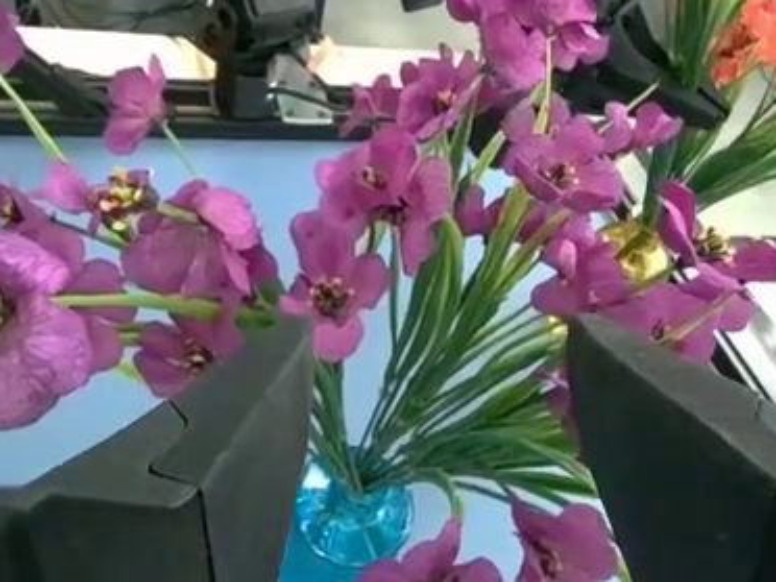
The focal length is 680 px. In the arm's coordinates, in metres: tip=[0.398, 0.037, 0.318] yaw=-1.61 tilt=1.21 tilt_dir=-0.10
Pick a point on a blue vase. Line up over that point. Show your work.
Blue vase: pixel (351, 530)
Spot straight below the gripper: below the image
Offset right in the image ≈ 0.009 m
Offset up in the image ≈ 0.072 m
Image right, in the arm's axes = (cos(yaw), sin(yaw)) = (cos(-1.61), sin(-1.61)) = (-0.039, -0.999)
Image up, in the arm's axes = (-sin(yaw), cos(yaw)) = (0.999, -0.039)
Move = offset right × image right + offset up × image up = 0.009 × (-0.039, -0.999) + 0.072 × (0.999, -0.039) = (0.072, -0.012) m
Target = tip + move = (0.398, 0.037) + (0.072, -0.012) = (0.470, 0.025) m
Length of the move = √(0.072² + (-0.012)²) = 0.073 m
Lined up before moving (within 0.02 m)? 0.073 ≥ 0.02, so no
